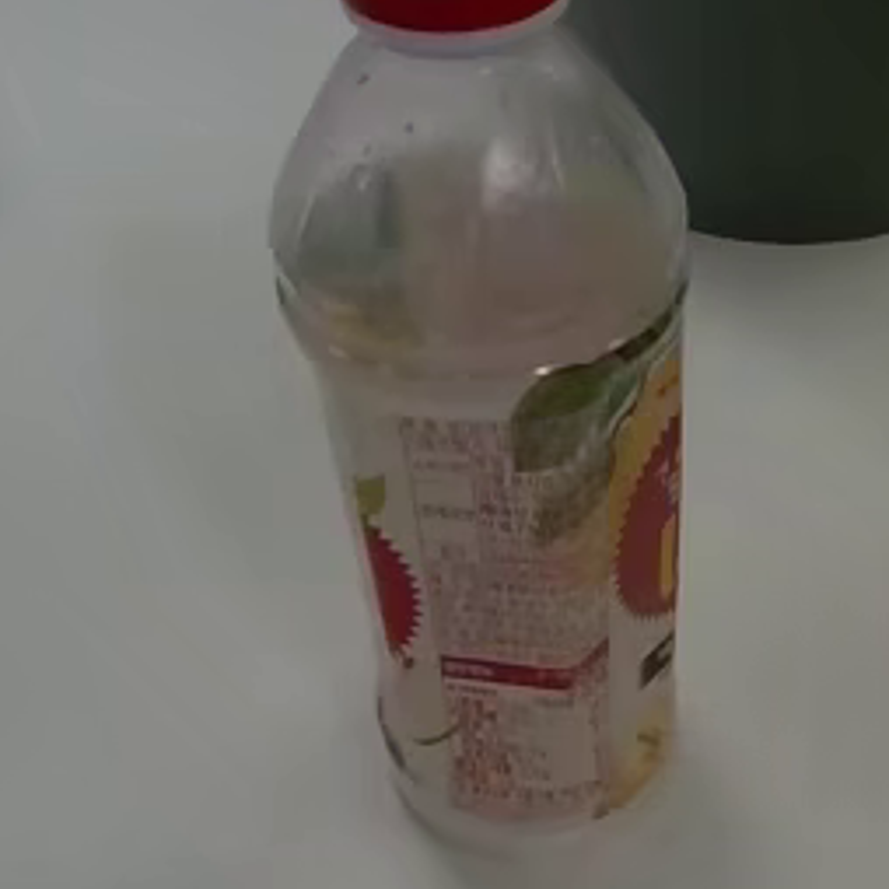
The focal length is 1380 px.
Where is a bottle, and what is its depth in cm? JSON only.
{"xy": [481, 278], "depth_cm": 20.1}
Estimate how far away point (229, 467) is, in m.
0.400
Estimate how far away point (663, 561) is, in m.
0.269
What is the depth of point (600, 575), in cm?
25.2
